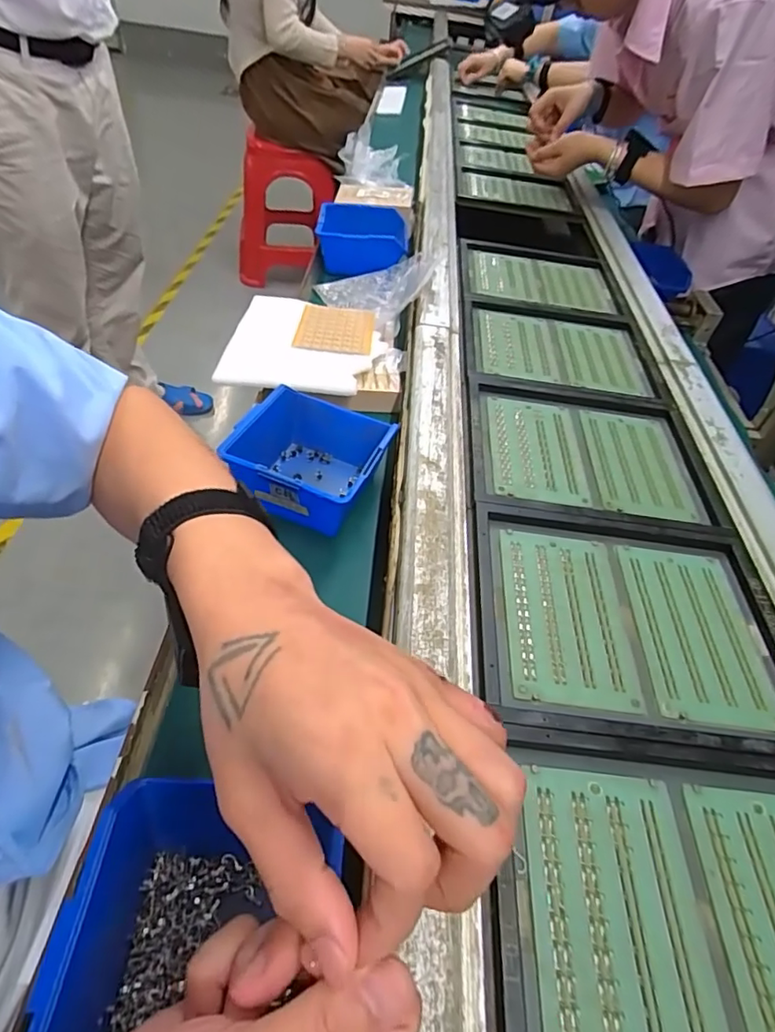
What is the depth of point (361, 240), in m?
0.81
